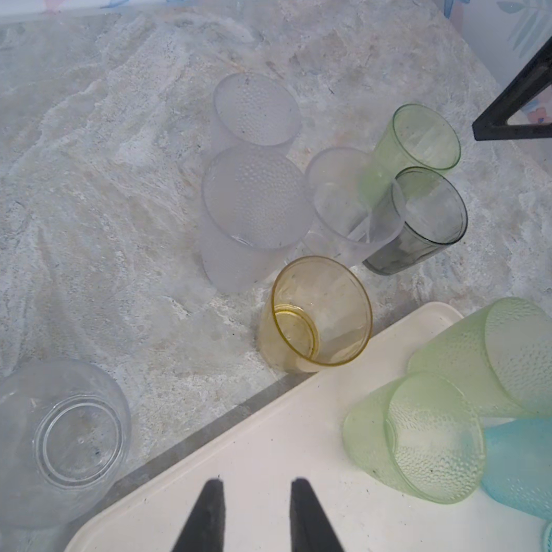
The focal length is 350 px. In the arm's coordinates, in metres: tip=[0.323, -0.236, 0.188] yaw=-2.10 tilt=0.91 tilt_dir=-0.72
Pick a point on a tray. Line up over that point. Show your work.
Tray: pixel (257, 434)
Going straight down, the gripper lands at: (200, 477)
Offset right in the picture ~ 0.041 m
Offset up in the picture ~ 0.027 m
Picture right, in the arm's axes = (cos(yaw), sin(yaw)) = (cos(-2.10), sin(-2.10)) = (-0.505, -0.863)
Picture up, in the arm's axes = (-sin(yaw), cos(yaw)) = (0.863, -0.505)
Move = offset right * picture right + offset up * picture up = 0.041 * (-0.505, -0.863) + 0.027 * (0.863, -0.505) = (0.003, -0.049) m
Target = tip + move = (0.323, -0.236) + (0.003, -0.049) = (0.326, -0.285) m
Distance to move = sqrt(0.003**2 + (-0.049)**2) = 0.049 m
Lined up before moving (within 0.02 m)? 0.049 >= 0.02, so no
